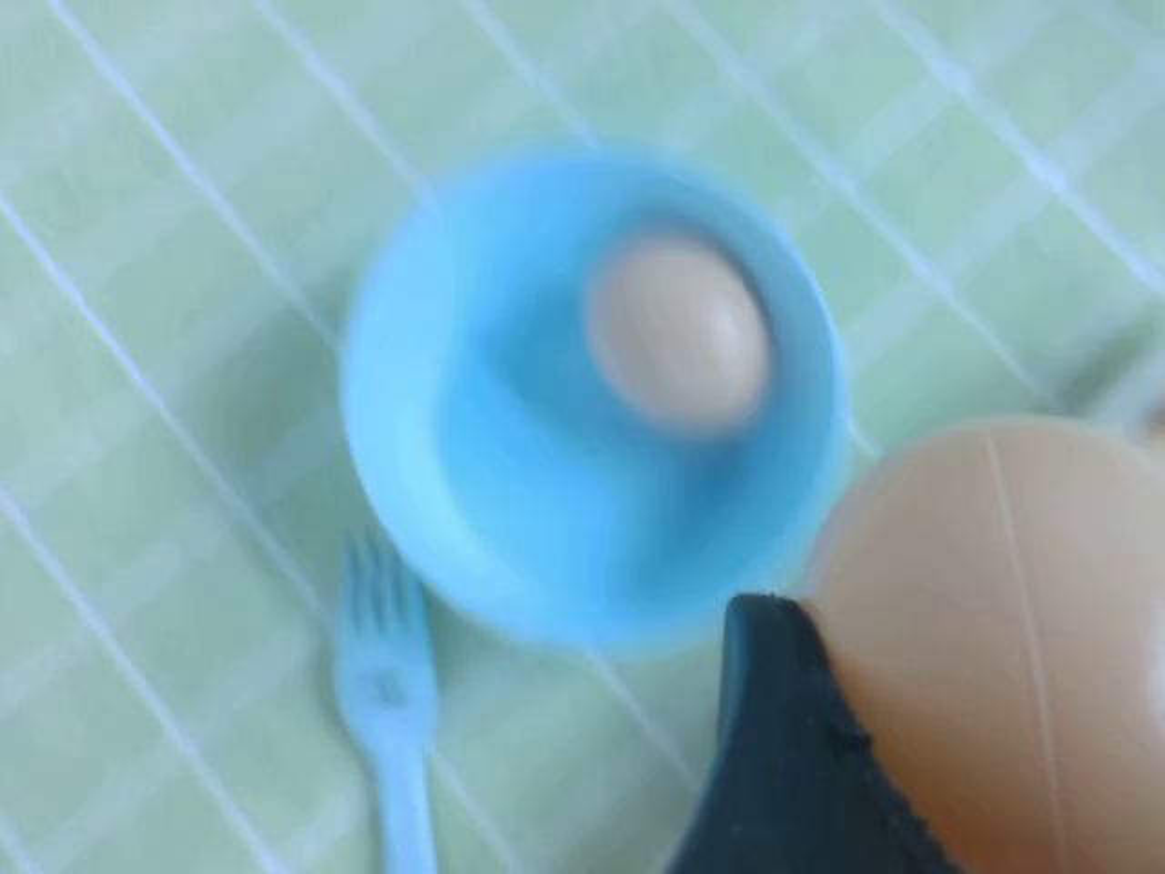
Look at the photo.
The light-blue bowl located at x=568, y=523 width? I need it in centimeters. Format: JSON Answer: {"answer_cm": 12.2}
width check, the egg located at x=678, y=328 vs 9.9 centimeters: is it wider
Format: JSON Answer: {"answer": false}
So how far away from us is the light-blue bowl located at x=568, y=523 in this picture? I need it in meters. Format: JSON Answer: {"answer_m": 0.306}
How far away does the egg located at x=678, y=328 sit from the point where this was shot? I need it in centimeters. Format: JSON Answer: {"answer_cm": 27.6}
